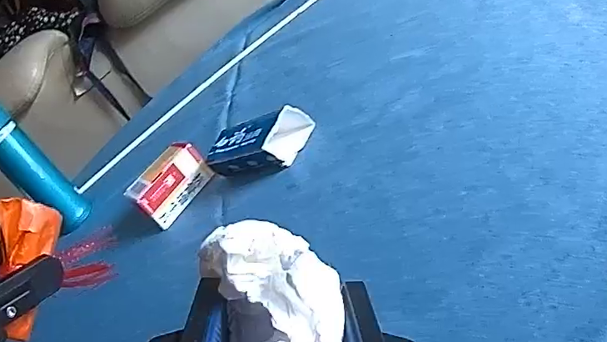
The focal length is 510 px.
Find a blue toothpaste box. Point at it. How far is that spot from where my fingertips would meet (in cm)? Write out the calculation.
Where the fingertips would meet: pixel (280, 298), depth ≈ 12.9 cm
Blue toothpaste box: pixel (274, 138), depth ≈ 46.9 cm
Forward = object depth - fingertip depth = 46.9 - 12.9 = 34.0 cm
Right of the fingertips ≈ -0.2 cm
Down from the fingertips ≈ -5.3 cm
Straight-line distance = √(forward² + right² + down²) = √(34.0² + (-0.2)² + (-5.3)²) = 34.4 cm
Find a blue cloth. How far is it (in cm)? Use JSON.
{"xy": [500, 165], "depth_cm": 32.3}
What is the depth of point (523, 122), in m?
0.340
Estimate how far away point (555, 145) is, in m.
0.304
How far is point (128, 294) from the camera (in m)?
0.474
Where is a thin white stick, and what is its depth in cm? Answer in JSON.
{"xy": [297, 11], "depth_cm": 83.6}
